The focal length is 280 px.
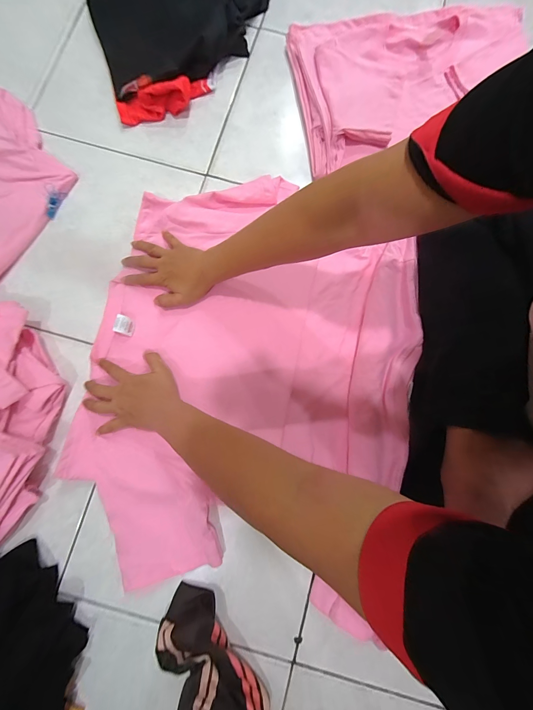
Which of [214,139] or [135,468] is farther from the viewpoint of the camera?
[214,139]

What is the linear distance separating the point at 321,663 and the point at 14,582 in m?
0.499

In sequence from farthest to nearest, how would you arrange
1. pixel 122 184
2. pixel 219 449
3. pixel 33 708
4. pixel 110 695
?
pixel 122 184 > pixel 110 695 > pixel 33 708 > pixel 219 449

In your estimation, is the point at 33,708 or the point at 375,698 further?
the point at 375,698

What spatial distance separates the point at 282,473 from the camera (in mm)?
271

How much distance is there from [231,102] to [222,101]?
0.018m

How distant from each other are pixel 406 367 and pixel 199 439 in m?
0.348

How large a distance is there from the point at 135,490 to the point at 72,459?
0.115m

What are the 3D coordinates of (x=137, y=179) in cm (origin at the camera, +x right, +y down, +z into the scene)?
(-26.5, -36.2, 56.8)

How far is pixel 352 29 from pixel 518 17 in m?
0.394

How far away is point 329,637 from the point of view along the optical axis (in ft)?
1.439

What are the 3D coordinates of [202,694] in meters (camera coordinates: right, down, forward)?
(-0.096, 0.514, 0.417)

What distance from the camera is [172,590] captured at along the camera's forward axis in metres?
0.452

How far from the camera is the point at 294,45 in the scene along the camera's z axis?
1.947 ft

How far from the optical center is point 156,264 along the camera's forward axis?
1.644ft

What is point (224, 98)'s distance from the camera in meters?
0.606

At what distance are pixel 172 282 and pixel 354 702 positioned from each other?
748 millimetres

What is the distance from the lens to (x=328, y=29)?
57.6cm

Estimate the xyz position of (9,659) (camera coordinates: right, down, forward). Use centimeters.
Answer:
(-35.8, 42.3, 38.3)

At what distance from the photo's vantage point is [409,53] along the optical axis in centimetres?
58.9

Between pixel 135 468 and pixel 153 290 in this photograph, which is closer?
pixel 135 468

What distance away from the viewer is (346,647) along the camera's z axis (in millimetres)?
441

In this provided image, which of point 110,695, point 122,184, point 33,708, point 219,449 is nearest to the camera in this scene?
point 219,449
